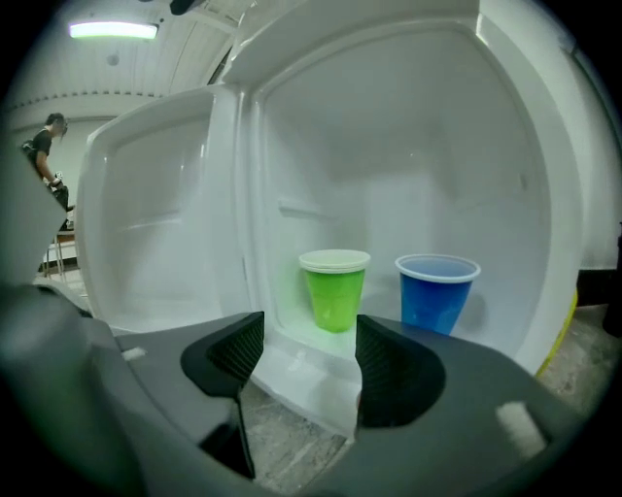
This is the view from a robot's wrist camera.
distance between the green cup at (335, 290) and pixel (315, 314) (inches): 1.8
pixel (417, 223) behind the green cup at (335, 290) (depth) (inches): 2.3
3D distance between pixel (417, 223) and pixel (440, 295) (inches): 5.4
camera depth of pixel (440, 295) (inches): 3.1
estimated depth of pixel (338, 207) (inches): 9.7
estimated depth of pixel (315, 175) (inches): 8.2
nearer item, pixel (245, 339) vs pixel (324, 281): pixel (245, 339)
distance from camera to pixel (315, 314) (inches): 5.8
